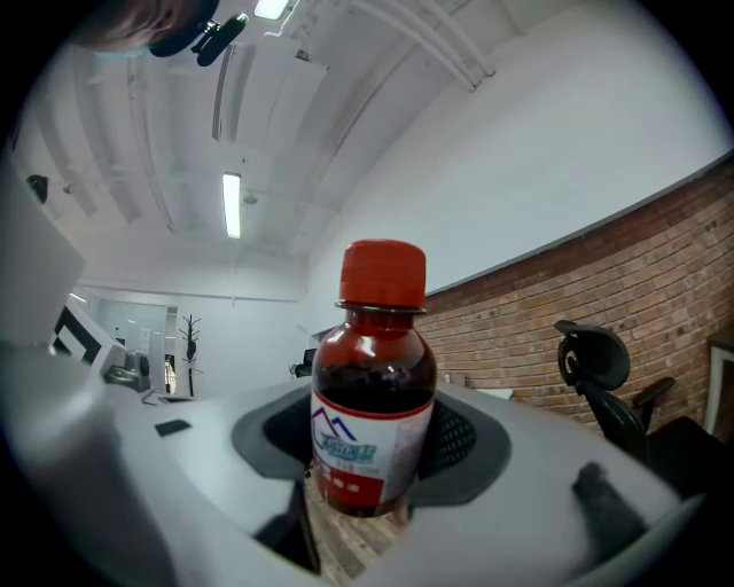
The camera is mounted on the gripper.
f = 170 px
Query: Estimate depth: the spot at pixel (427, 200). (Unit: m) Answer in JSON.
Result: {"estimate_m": 1.156}
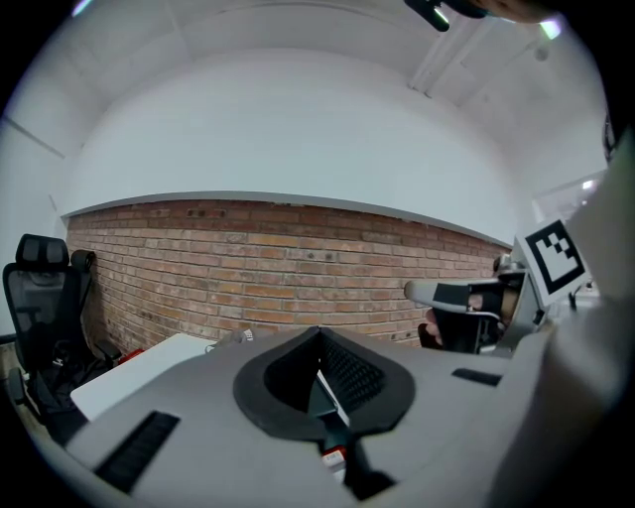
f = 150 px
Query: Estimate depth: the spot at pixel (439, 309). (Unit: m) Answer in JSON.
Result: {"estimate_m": 0.118}
